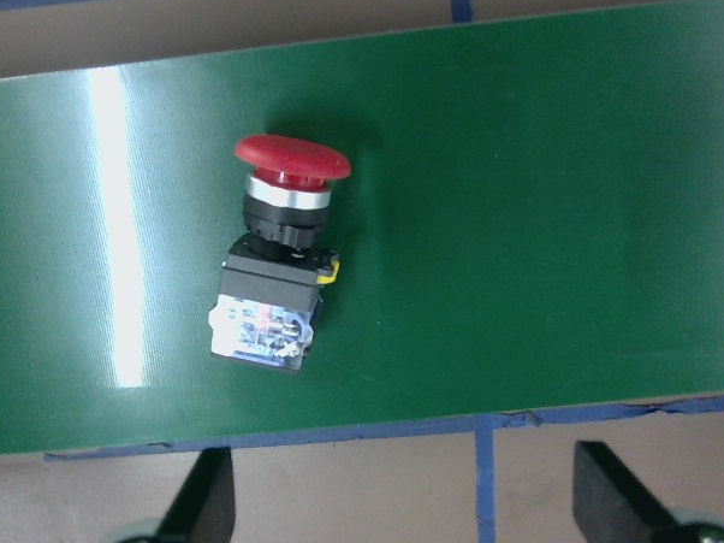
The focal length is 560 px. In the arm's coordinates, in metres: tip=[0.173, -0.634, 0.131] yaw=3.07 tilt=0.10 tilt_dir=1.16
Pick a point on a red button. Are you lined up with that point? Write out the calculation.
Red button: at (290, 163)
Where the gripper would land: (394, 373)
Offset right in the picture ≈ -0.033 m
Offset up in the picture ≈ 0.084 m
Picture right, in the arm's axes = (cos(yaw), sin(yaw)) = (cos(3.07), sin(3.07)) = (-0.997, 0.072)
Picture up, in the arm's axes = (-sin(yaw), cos(yaw)) = (-0.072, -0.997)
Move = offset right * picture right + offset up * picture up = -0.033 * (-0.997, 0.072) + 0.084 * (-0.072, -0.997) = (0.027, -0.086) m
Goal = tip + move = (0.173, -0.634) + (0.027, -0.086) = (0.200, -0.720) m
Length of the move = sqrt(0.027^2 + (-0.086)^2) = 0.090 m
Lined up (within 0.02 m)? 0.090 >= 0.02, so no
